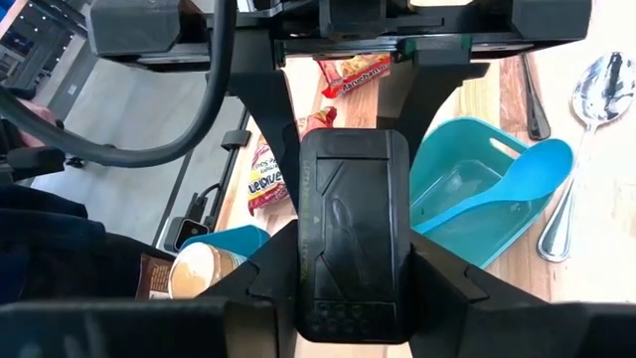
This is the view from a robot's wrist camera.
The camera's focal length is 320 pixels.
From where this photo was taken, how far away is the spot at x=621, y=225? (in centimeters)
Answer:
23.6 cm
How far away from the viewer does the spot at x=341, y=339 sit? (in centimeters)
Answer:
7.7 cm
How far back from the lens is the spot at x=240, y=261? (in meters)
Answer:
0.297 m
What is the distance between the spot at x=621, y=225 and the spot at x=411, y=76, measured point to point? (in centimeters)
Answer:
23.2 cm
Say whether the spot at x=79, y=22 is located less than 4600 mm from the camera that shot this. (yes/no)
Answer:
Yes
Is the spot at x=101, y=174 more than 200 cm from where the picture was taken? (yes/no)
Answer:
Yes
